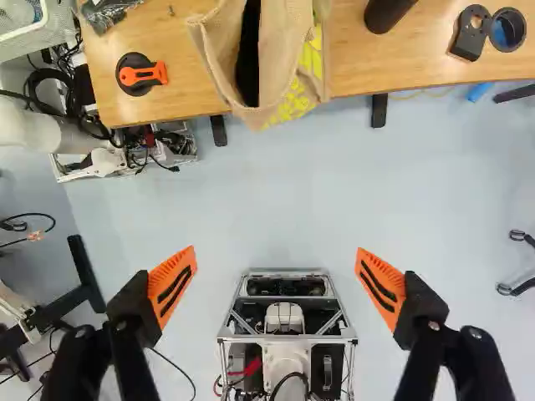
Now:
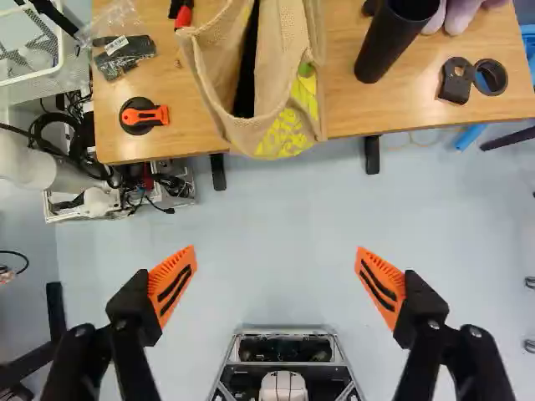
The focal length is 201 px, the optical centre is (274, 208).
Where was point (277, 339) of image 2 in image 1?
[279, 279]
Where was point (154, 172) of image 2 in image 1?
[154, 130]
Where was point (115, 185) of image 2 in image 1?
[118, 145]
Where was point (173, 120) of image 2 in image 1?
[171, 79]
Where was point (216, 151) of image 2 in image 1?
[217, 113]
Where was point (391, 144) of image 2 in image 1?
[400, 95]
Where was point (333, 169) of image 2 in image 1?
[337, 121]
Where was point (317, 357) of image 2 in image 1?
[313, 292]
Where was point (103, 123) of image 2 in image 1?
[100, 83]
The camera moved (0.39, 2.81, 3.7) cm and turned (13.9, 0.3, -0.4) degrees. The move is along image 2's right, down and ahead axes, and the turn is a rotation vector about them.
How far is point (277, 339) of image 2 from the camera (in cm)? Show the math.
Same point in image 1: (279, 279)
Lens distortion: small
Corrected for the turn = (279, 279) rotated by (-13.9, -0.3, 0.4) degrees = (278, 340)
Parallax in x = 278 − 277 = 1 px, too small to triangulate
Estimated depth ≈ 107.7 cm
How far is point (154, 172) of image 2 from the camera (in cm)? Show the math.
Same point in image 1: (154, 130)
Lens distortion: small
Corrected for the turn = (154, 130) rotated by (-13.9, -0.3, 0.4) degrees = (160, 181)
Parallax in y = 181 − 172 = 9 px, too small to triangulate
Estimated depth ≈ 75.2 cm
